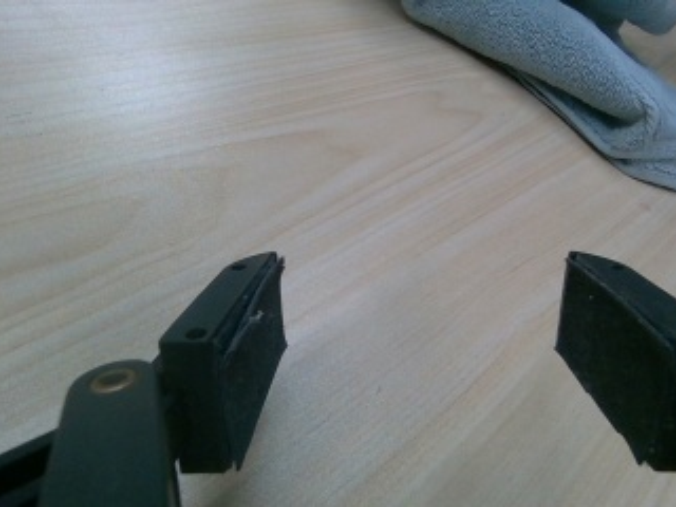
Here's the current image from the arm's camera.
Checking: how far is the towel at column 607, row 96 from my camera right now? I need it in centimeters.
about 22.6 cm
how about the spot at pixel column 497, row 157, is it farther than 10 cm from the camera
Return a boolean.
true
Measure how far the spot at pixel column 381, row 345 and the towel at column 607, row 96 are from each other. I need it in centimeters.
about 18.6 cm
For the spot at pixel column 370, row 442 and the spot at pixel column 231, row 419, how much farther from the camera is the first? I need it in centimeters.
about 5.4 cm
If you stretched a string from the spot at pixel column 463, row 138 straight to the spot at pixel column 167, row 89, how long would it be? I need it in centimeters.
about 13.2 cm
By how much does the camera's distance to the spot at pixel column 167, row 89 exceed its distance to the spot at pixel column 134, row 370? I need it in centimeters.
about 11.8 cm
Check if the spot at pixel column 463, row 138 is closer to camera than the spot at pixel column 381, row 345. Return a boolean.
false
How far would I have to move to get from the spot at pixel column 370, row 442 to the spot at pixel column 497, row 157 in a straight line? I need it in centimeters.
about 15.1 cm
